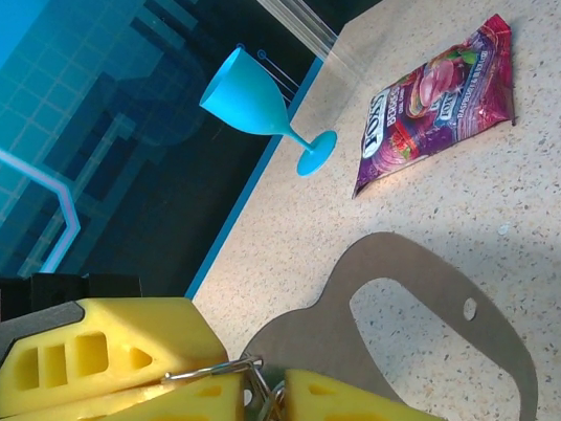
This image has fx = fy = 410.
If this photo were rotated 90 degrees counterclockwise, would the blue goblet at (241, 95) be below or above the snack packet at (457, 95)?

below

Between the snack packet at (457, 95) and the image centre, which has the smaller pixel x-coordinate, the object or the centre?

the centre

